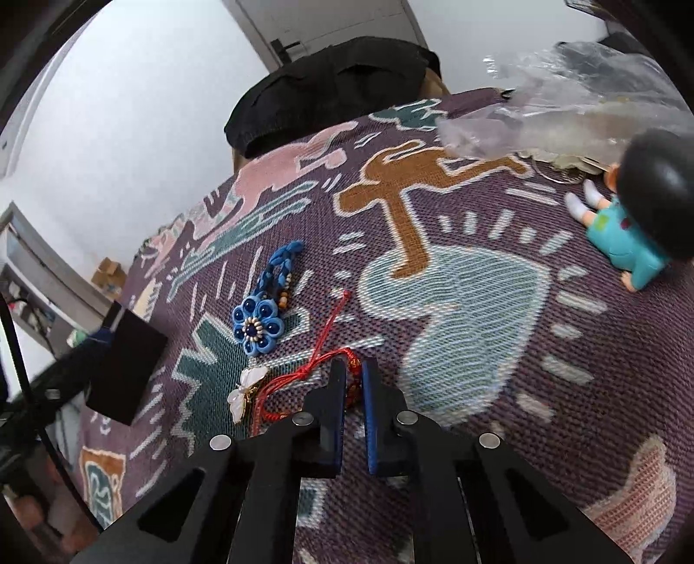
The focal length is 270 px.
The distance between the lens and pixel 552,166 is 15.6 cm.
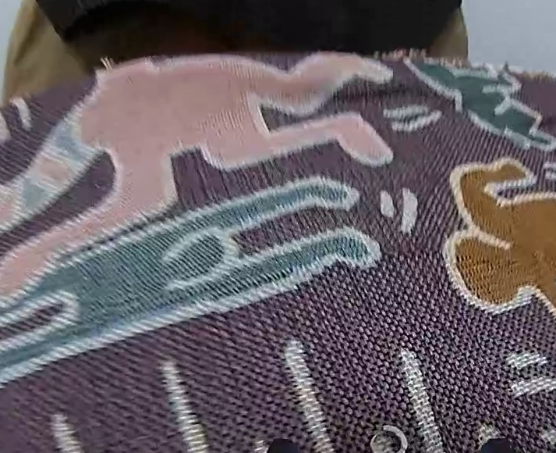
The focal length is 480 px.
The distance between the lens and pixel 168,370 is 17.5 cm.
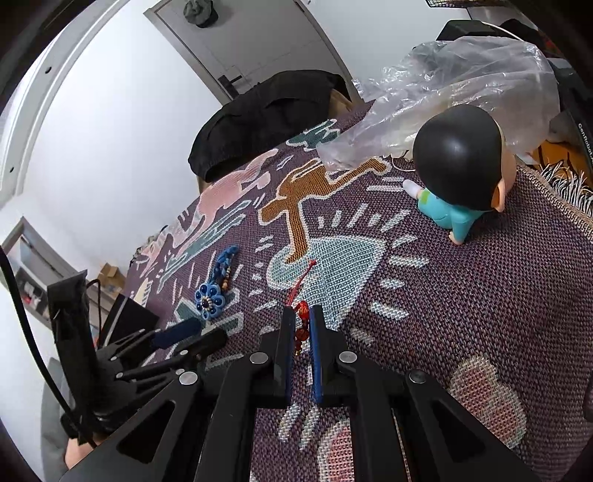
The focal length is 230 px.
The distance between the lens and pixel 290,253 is 22.4 cm.
